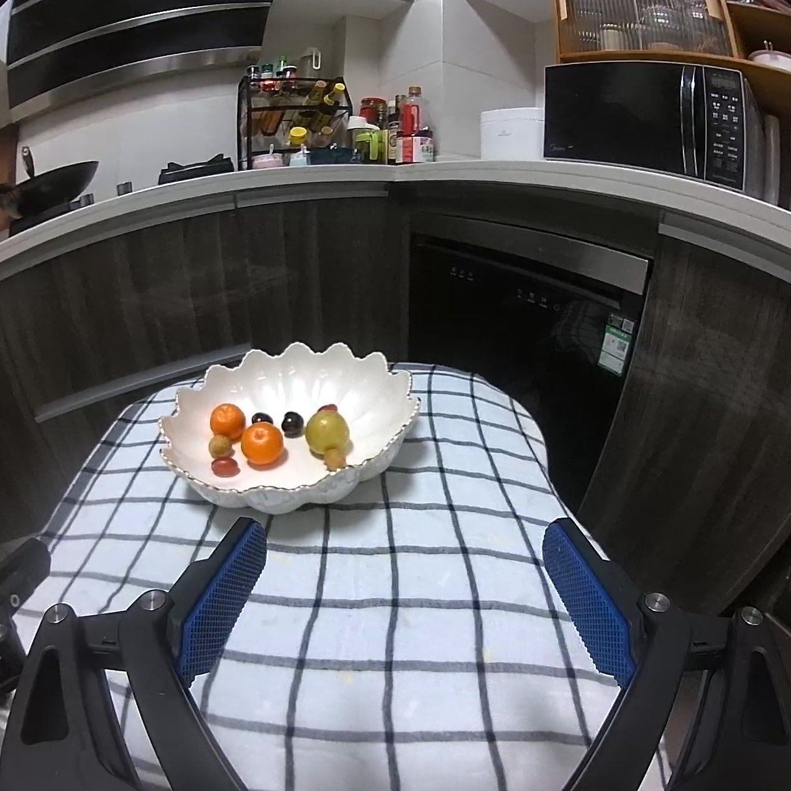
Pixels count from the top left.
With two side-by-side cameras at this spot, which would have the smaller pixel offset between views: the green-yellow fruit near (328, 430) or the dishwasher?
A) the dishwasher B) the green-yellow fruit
A
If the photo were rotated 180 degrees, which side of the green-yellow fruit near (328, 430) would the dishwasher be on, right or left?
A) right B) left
B
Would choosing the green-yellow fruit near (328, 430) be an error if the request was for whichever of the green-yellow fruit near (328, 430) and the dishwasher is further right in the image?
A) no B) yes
B
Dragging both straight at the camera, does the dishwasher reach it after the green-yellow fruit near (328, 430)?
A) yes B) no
A
